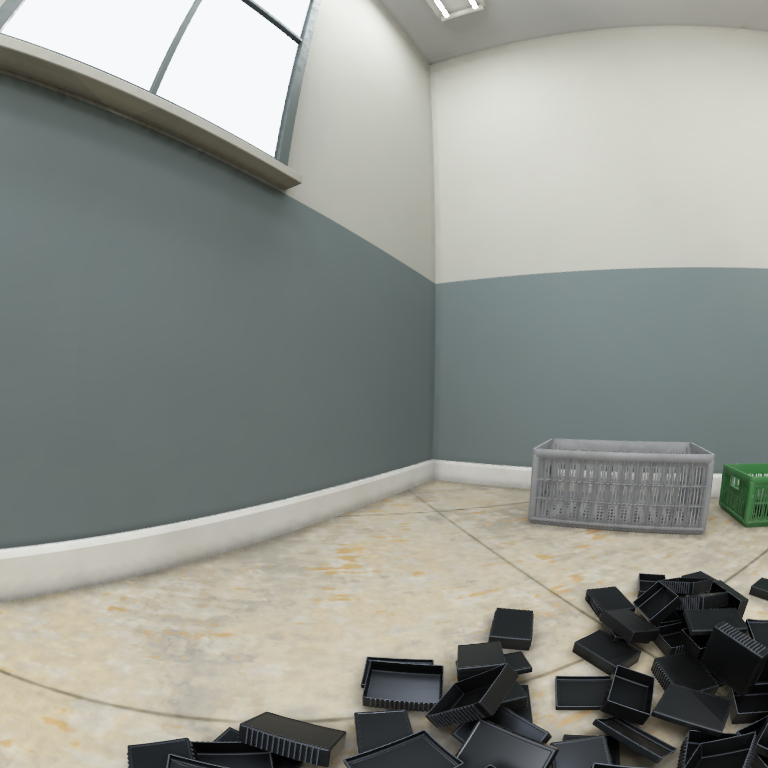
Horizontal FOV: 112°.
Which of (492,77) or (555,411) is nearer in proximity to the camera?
(555,411)

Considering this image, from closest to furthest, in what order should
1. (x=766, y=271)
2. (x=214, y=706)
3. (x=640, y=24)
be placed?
(x=214, y=706)
(x=766, y=271)
(x=640, y=24)

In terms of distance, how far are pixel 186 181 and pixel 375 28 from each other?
160.5cm

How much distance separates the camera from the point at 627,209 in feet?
4.77

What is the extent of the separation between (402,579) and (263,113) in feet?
4.29

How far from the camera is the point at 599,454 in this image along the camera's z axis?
105.1cm

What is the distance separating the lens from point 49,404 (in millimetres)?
534

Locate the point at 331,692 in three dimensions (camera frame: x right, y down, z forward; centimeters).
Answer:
(-7.0, 41.3, 40.7)

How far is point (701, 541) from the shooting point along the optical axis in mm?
801

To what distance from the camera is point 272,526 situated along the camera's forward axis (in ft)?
3.31

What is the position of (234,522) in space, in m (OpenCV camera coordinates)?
(-0.378, 0.350, 0.897)

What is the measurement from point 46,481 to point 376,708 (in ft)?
2.21

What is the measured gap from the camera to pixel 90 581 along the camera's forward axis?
556mm

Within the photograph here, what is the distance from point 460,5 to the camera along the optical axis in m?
1.45

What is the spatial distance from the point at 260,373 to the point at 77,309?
0.51m

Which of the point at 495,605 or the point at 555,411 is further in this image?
the point at 555,411

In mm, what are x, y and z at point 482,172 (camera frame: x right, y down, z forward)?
(529, -1135, 1844)

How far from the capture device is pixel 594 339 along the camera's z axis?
5.078ft

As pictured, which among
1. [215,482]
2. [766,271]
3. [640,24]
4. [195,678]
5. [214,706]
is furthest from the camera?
[640,24]

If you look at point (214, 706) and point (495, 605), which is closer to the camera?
point (214, 706)

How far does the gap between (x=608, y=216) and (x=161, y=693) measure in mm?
2138

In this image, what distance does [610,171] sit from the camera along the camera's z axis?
1486mm

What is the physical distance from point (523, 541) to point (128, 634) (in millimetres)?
985
